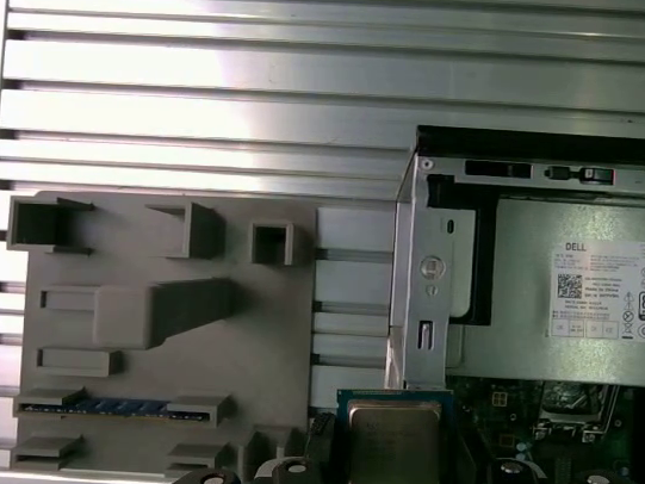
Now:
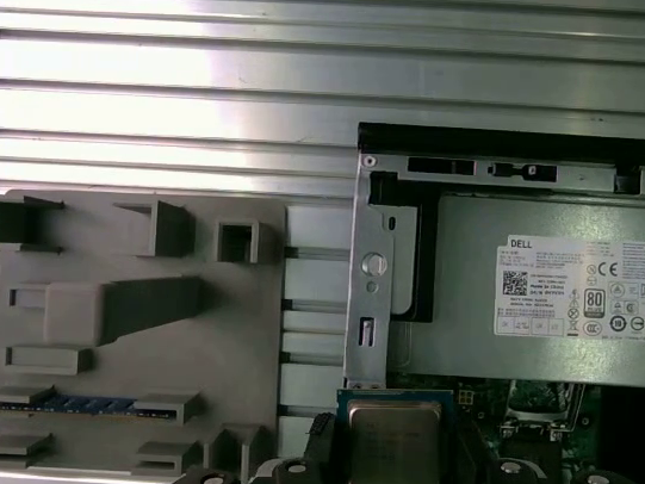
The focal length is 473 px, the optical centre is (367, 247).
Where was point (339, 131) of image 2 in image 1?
[368, 133]
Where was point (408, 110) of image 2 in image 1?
[438, 111]
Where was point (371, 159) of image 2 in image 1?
[428, 162]
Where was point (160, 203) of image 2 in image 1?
[193, 204]
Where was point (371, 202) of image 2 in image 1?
[429, 205]
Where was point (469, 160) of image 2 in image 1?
[525, 163]
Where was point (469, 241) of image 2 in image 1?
[523, 244]
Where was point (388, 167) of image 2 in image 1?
[444, 170]
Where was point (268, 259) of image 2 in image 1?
[301, 261]
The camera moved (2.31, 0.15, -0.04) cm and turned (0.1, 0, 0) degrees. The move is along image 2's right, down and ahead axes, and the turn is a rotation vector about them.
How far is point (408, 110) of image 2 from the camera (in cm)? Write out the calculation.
Same point in image 1: (438, 111)
Lens distortion: small
With the camera's turn undone = (438, 111) rotated by (-0.1, 0, 0) degrees = (438, 112)
Disparity in x = 438 - 408 = 30 px
Pixels from centre = 438 - 367 = 71 px
Depth = (focal length · move right - pixels from centre · move ahead) / disparity = (473 · 2.31 - 71 · (-0.04)) / 30 = (1092.63 - (-2.84)) / 30 = 1095.47 / 30 = 36.5 cm
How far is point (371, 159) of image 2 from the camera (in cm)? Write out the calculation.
Same point in image 1: (428, 162)
Lens distortion: small
With the camera's turn undone = (428, 162) rotated by (-0.1, 0, 0) degrees = (428, 163)
Disparity in x = 428 - 371 = 57 px
Pixels from centre = 428 - 367 = 61 px
Depth = (focal length · move right - pixels from centre · move ahead) / disparity = (473 · 2.31 - 61 · (-0.04)) / 57 = (1092.63 - (-2.44)) / 57 = 1095.07 / 57 = 19.2 cm
